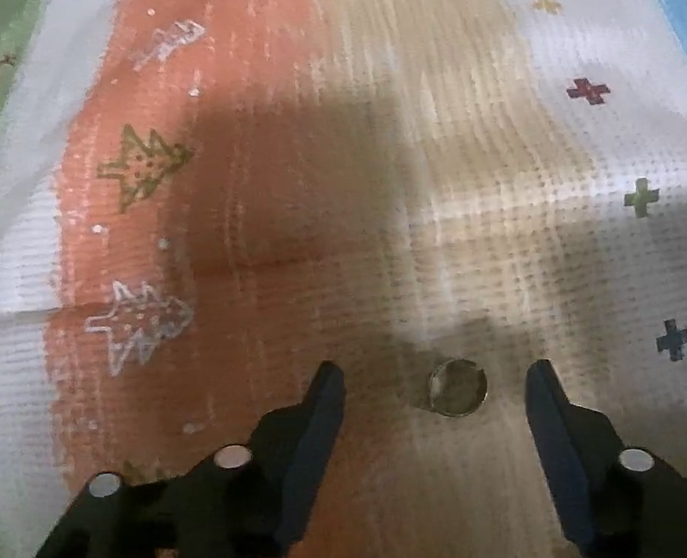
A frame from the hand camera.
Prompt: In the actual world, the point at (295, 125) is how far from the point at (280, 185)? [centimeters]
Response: Just about 2.8 cm.

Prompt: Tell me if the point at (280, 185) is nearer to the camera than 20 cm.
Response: Yes.

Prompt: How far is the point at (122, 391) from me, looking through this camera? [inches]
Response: I'd estimate 5.7 in.

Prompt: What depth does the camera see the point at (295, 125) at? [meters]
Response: About 0.173 m from the camera.

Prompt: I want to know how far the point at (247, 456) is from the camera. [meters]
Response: About 0.084 m from the camera.

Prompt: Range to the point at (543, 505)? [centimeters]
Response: It's 12.6 cm away.

